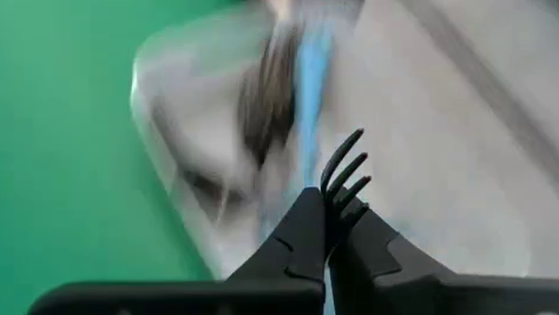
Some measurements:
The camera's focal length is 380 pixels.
(1) Distance from camera to the point at (232,78) minus distance to the point at (284,221): what is it?
[A] 8 centimeters [B] 16 centimeters
Solution: B
(2) Depth of the point at (406,269) from the viewer?
[A] 13 centimeters [B] 6 centimeters [C] 3 centimeters
Solution: B
(3) the depth at the point at (45,85)?
[A] 3 centimeters [B] 12 centimeters [C] 6 centimeters [D] 25 centimeters
Solution: D
